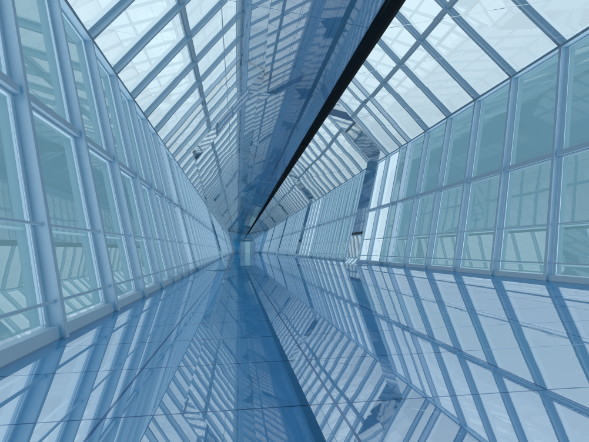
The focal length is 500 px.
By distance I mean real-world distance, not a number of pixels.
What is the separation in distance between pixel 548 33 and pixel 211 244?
1373cm

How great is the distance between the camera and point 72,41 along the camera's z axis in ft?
96.2

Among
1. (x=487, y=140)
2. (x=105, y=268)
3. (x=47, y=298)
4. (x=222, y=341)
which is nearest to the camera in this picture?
(x=222, y=341)

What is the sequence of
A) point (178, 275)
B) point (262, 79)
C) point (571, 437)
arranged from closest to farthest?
point (571, 437) < point (262, 79) < point (178, 275)

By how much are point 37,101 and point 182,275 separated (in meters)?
9.80

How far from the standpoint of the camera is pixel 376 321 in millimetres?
5136

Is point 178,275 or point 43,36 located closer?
point 178,275

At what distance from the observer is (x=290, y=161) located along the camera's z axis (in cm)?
1869

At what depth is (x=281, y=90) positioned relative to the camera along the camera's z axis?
1000cm

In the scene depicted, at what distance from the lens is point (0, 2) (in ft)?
15.7

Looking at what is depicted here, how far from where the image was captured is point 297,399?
8.73 ft

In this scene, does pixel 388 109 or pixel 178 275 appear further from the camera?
pixel 178 275

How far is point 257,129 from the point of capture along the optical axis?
1387cm

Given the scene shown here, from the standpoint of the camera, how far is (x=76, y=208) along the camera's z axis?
2223 cm

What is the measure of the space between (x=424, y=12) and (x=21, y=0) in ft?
116

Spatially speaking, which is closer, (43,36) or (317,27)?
(317,27)

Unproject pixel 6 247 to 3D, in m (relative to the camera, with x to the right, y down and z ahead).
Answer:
(-13.79, 1.18, 25.27)

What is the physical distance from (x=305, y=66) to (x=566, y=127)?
36.0 metres

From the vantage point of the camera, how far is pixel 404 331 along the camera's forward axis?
448cm

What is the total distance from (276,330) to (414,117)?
11077 mm

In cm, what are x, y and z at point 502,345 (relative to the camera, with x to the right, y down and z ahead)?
(141, 80, 377)

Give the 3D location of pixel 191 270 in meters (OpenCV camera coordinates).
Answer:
(-3.44, 1.56, 17.97)

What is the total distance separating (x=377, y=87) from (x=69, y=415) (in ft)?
28.0
